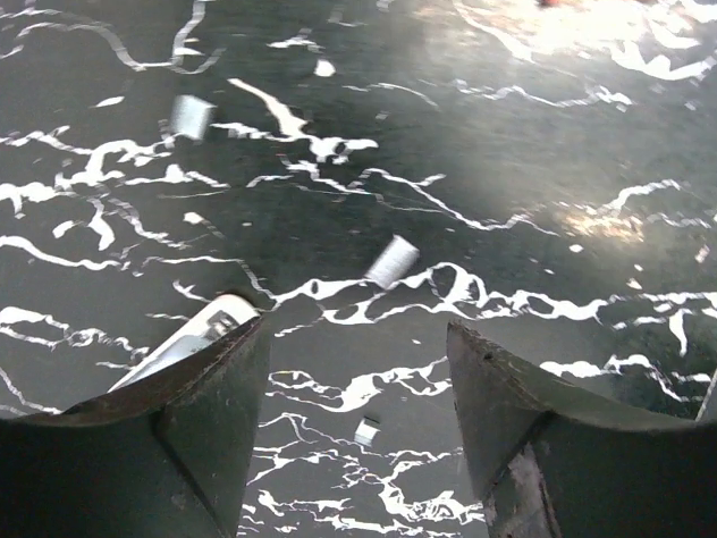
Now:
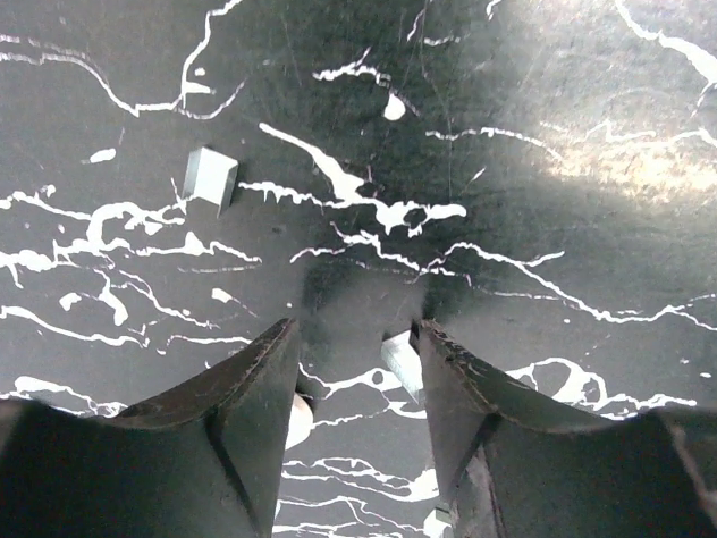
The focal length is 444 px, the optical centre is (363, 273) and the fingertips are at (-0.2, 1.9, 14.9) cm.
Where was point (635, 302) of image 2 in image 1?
[495, 213]
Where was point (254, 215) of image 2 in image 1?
[223, 148]
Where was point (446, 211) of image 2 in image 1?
[361, 144]
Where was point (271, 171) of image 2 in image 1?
[237, 114]
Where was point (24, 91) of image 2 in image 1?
[54, 50]
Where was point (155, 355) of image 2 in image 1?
[132, 278]
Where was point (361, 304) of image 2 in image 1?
[301, 221]
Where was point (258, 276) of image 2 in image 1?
[223, 200]
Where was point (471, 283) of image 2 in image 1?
[381, 200]
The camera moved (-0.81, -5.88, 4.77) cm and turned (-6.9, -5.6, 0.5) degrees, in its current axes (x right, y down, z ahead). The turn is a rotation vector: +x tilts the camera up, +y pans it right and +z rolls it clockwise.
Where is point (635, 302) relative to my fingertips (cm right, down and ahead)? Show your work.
Match in image 1: (495, 213)
Lens distortion: small
Without the rotation = (495, 213) rotated by (6.9, 5.6, -0.5) degrees = (547, 153)
Disparity in y = 153 - 302 = -149 px
Pixels from centre = 153 - 273 = -120 px
Depth = (focal length * move down - pixels from centre * move ahead) / disparity = (444 * (-5.88) - (-120) * 4.77) / (-149) = (-2610.72 - (-572.4)) / (-149) = -2038.32 / (-149) = 13.7 cm
Right of the camera = (x - centre x) * depth / focal length = (635 - 363) * 13.7 / 444 = 8.4 cm
Down from the camera = (y - centre y) * depth / focal length = (302 - 273) * 13.7 / 444 = 0.9 cm
Offset = (right, down, depth) - fingertips = (8.4, 0.9, 13.7) - (-0.2, 1.9, 14.9) = (8.6, -1.0, -1.2) cm
If I closed now, would that point be between the fingertips? no
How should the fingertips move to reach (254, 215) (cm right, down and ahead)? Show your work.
Match in image 1: (223, 148)
Lens distortion: small
Without the rotation = (223, 148) rotated by (6.9, 5.6, -0.5) degrees = (263, 93)
Disparity in y = 93 - 215 = -122 px
Pixels from centre = 93 - 273 = -180 px
Depth = (focal length * move down - pixels from centre * move ahead) / disparity = (444 * (-5.88) - (-180) * 4.77) / (-122) = (-2610.72 - (-858.6)) / (-122) = -1752.12 / (-122) = 14.4 cm
Right of the camera = (x - centre x) * depth / focal length = (254 - 363) * 14.4 / 444 = -3.5 cm
Down from the camera = (y - centre y) * depth / focal length = (215 - 273) * 14.4 / 444 = -1.9 cm
Offset = (right, down, depth) - fingertips = (-3.5, -1.9, 14.4) - (-0.2, 1.9, 14.9) = (-3.3, -3.8, -0.5) cm
If I closed now, would that point be between the fingertips? no
